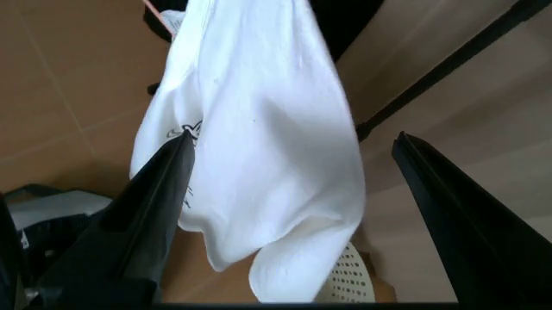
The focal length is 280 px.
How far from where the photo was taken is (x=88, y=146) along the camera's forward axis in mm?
1083

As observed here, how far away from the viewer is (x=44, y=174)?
1.005m

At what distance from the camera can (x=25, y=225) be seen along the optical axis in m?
0.800

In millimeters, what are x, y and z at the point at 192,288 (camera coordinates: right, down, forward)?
(-326, 532, 1115)

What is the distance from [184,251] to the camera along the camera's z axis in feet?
3.757

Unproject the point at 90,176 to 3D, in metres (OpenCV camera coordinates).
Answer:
(-0.701, 0.081, 1.058)

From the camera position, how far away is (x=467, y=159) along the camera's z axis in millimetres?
672

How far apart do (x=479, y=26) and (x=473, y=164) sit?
31.3cm

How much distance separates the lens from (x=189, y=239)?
3.805 feet

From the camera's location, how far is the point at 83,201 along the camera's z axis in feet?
2.916

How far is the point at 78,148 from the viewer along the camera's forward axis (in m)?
1.069

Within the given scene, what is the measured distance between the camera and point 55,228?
0.838 m

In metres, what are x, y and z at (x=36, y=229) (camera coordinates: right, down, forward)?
(-0.700, 0.218, 0.815)
